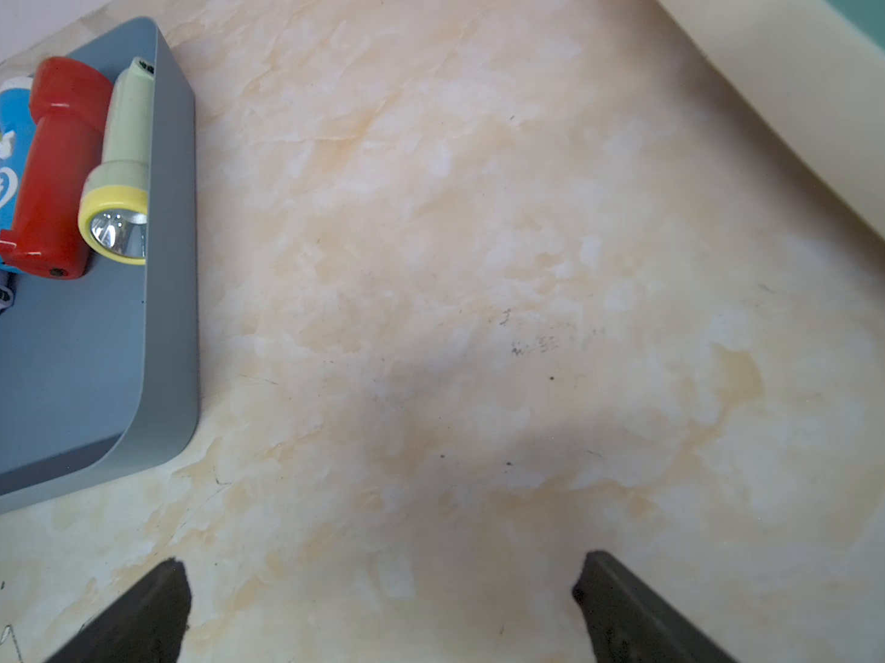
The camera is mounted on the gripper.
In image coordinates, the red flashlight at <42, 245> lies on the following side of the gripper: left.
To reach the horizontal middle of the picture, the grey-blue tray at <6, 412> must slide right.
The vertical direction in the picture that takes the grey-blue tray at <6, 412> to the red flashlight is up.
